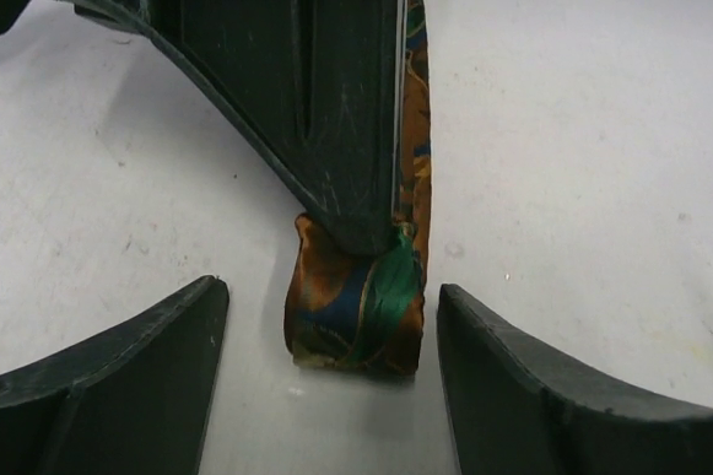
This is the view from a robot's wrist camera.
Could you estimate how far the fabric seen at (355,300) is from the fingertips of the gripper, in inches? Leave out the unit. 1.0
